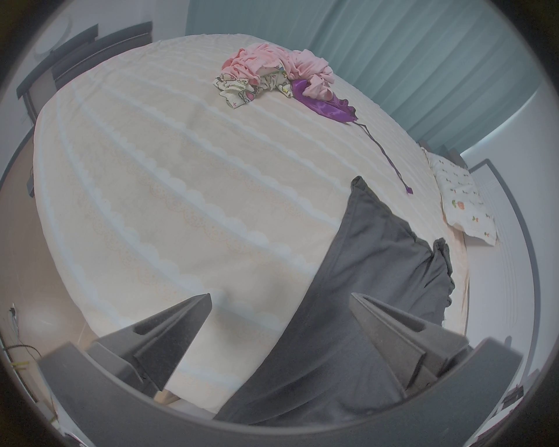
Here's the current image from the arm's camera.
Depth-wise, which is further back, pixel (150, 133) or pixel (226, 303)? Tell me briefly. Answer: My answer is pixel (150, 133).
How far is pixel (178, 258) from pixel (376, 97) in cm? Tell me briefly. Answer: Roughly 164.1 cm.
Kindly provide the distance between pixel (150, 216) and pixel (270, 98). Measure in cm. Tell me briefly. Answer: Roughly 34.8 cm in a straight line.
Which is closer to the camera if you compare pixel (337, 260) and pixel (376, 97)? Tell me briefly. Answer: Pixel (337, 260), I think.
